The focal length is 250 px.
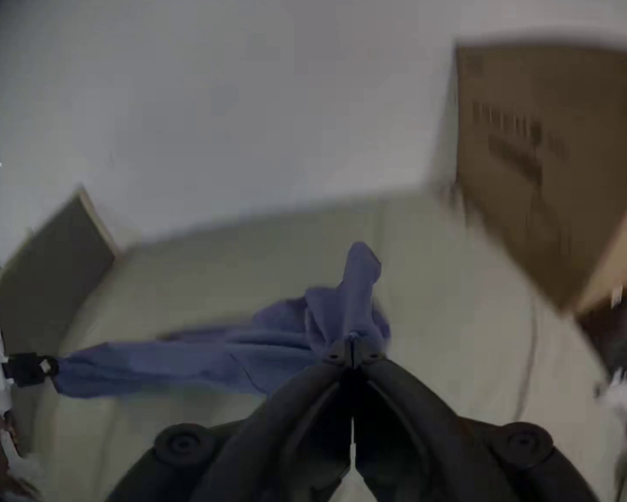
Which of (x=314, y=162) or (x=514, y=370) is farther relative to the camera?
(x=314, y=162)

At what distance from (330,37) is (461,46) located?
365 millimetres

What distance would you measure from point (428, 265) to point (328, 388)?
0.466m

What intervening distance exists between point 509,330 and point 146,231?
1.249 m

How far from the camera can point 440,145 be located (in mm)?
658

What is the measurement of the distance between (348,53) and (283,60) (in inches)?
6.98

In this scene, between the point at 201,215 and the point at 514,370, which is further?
the point at 201,215

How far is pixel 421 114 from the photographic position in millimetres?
606

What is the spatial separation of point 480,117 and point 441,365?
597mm

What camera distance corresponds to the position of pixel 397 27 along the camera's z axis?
45.0 cm

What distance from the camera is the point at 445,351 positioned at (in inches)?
12.93

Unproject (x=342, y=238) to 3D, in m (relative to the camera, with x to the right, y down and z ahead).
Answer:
(0.073, -0.031, 0.624)

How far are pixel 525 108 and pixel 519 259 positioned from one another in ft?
1.068

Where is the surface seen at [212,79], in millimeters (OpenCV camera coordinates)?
(-311, -485, 570)

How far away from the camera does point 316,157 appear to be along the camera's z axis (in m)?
0.719

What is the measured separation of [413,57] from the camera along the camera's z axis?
1.638 feet

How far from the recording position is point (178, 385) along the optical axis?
0.389 metres

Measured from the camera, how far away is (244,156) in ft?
2.377

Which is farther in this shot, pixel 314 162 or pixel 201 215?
pixel 201 215

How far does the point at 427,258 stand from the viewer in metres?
0.495

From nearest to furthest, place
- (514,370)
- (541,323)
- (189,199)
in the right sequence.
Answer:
1. (514,370)
2. (541,323)
3. (189,199)

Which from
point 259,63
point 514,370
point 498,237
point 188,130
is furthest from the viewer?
point 188,130

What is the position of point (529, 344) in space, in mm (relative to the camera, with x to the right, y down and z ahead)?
(343, 161, 275)
